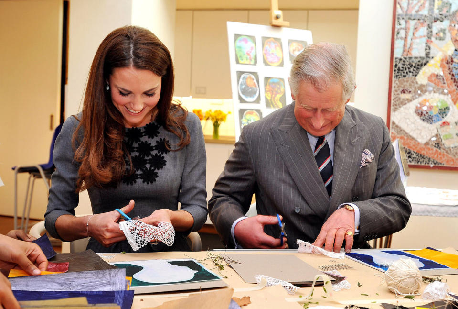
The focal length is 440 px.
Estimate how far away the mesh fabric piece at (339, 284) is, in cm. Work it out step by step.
Opposite edges: (325, 272), (350, 288)
Real span ≈ 7.1 cm
Apparent span = √((350 − 325)² + (288 − 272)²) = 30 px
Distance = focal length × real span ÷ apparent span = 440 × 7.1 ÷ 30 = 104.1 cm
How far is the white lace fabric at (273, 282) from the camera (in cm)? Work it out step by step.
Opposite edges: (255, 278), (299, 288)
Real span ≈ 10.5 cm
Apparent span = √((299 − 255)² + (288 − 278)²) = 45 px
Distance = focal length × real span ÷ apparent span = 440 × 10.5 ÷ 45 = 102.7 cm
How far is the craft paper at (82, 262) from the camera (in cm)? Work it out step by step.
Opposite edges: (50, 261), (115, 267)
Real span ≈ 16.6 cm
Apparent span = √((115 − 50)² + (267 − 261)²) = 65 px
Distance = focal length × real span ÷ apparent span = 440 × 16.6 ÷ 65 = 112.4 cm
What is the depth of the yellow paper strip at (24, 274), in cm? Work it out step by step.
Opposite edges: (7, 276), (60, 272)
Real span ≈ 12.2 cm
Apparent span = √((60 − 7)² + (276 − 272)²) = 53 px
Distance = focal length × real span ÷ apparent span = 440 × 12.2 ÷ 53 = 101.3 cm
